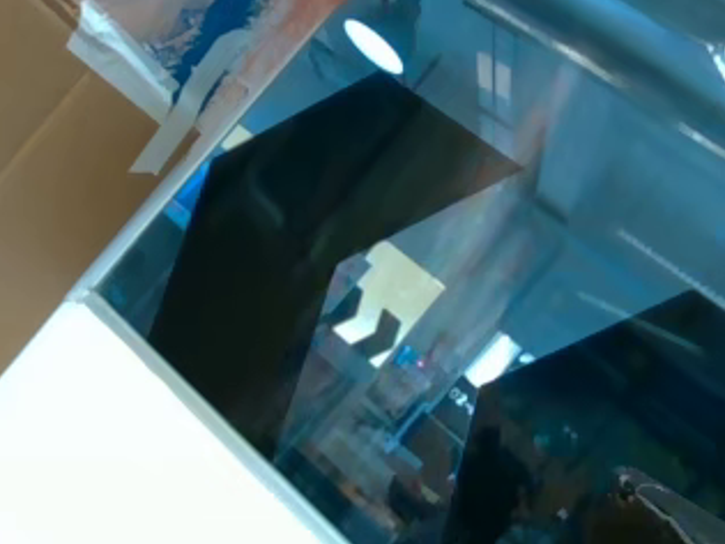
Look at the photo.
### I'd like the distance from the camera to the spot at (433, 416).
Approx. 79.5 cm.

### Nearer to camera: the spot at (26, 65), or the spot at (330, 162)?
The spot at (26, 65).

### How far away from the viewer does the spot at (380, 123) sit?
Approx. 87.9 cm.

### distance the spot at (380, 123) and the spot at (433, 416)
Approx. 33.7 cm.

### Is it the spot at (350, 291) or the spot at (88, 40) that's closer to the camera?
The spot at (88, 40).

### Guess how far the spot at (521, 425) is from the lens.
Approx. 78.3 cm.

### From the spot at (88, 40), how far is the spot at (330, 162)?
Approx. 33.5 cm.

